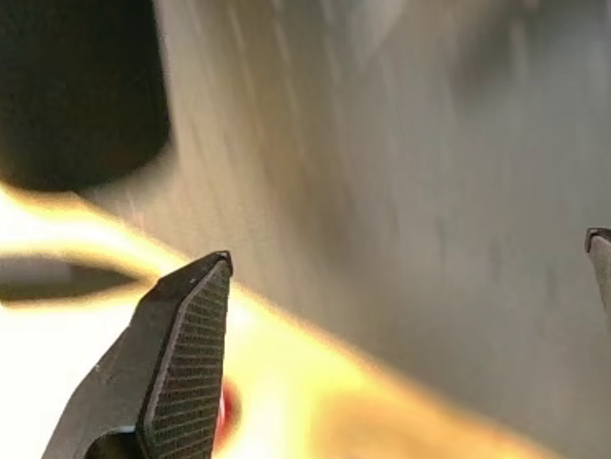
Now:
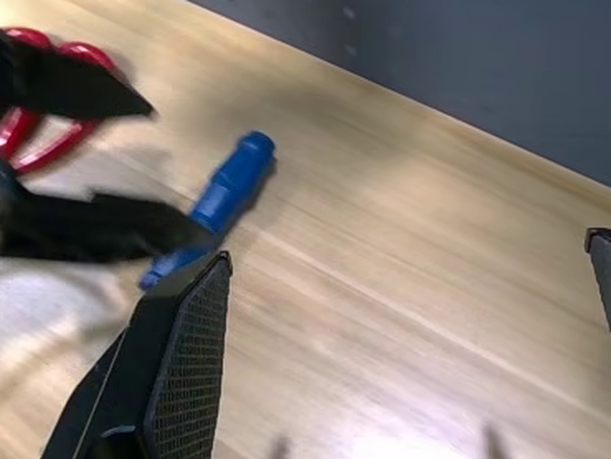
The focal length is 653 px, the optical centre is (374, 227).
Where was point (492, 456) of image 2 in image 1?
out of view
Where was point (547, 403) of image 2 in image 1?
out of view
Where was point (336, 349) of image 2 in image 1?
out of view
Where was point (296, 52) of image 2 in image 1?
[360, 369]
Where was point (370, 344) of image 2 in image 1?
out of view
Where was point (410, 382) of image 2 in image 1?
out of view
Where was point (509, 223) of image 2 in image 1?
out of view
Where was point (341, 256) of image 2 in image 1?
out of view
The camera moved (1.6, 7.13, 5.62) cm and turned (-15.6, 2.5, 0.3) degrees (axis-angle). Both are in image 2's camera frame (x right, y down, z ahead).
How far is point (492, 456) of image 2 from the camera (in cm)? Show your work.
Same point in image 1: out of view, so can't triangulate
Depth ≈ 25.8 cm
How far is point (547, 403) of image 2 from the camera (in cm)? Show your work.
Same point in image 1: out of view, so can't triangulate
Depth ≈ 26.8 cm
